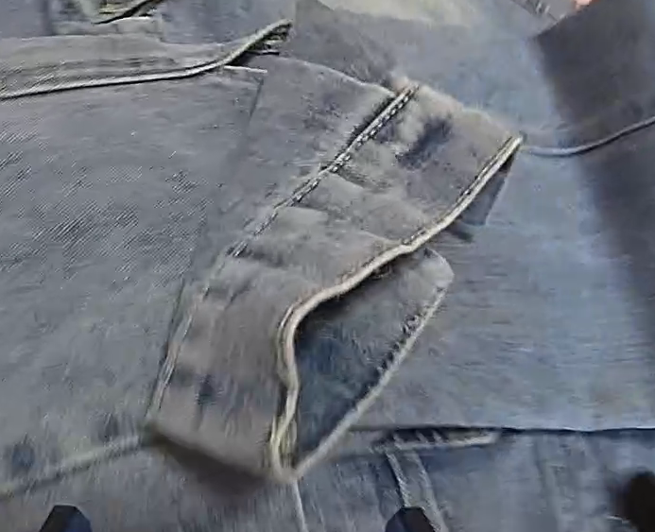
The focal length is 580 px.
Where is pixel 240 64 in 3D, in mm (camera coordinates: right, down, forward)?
(-33, -84, 230)

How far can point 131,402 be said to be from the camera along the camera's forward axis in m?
0.167

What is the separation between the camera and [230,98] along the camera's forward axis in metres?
0.221

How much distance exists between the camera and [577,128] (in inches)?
12.39

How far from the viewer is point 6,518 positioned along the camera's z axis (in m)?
0.138

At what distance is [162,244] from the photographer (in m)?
0.189

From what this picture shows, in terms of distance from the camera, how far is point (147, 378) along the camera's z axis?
172mm

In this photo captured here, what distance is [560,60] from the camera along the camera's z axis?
1.079ft

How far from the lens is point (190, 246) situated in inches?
7.56

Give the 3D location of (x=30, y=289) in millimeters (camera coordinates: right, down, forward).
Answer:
(-92, 5, 165)

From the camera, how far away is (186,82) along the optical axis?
21.6 centimetres

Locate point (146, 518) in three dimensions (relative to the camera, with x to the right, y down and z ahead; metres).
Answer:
(-0.054, 0.075, 0.156)
